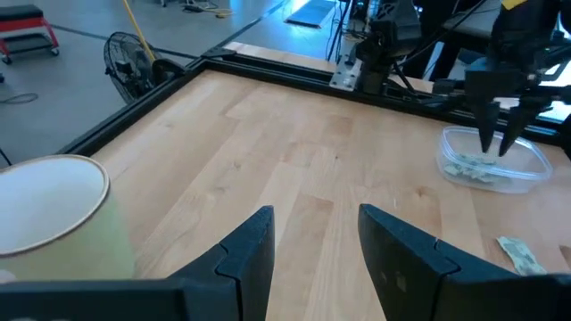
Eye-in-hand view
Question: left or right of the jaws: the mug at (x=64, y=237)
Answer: left

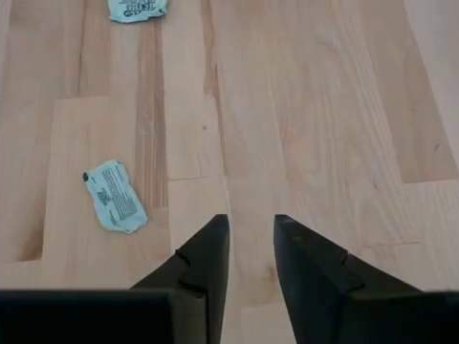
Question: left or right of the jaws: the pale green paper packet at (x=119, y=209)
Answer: left

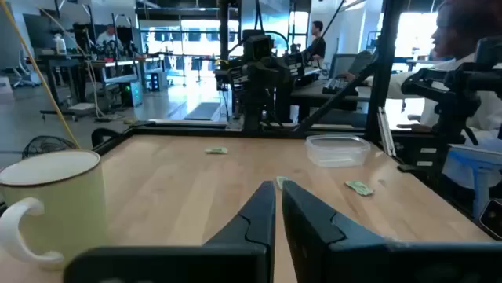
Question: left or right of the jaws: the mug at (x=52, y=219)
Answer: left

